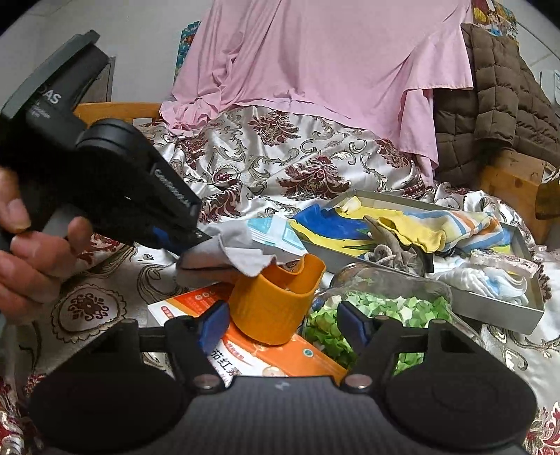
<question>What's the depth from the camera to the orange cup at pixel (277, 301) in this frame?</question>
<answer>0.145 meters</answer>
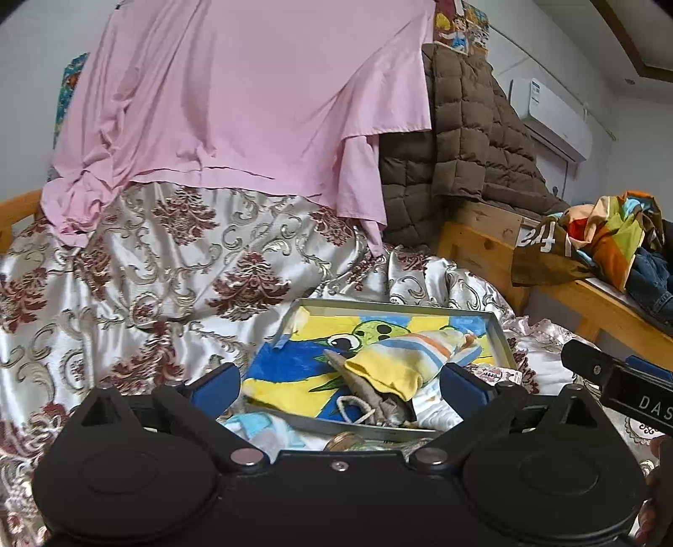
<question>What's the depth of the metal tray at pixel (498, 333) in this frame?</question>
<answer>0.470 meters</answer>
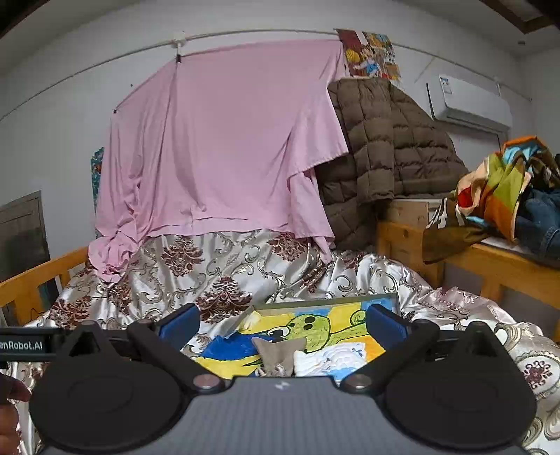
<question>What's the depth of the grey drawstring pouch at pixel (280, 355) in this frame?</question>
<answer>0.419 meters</answer>
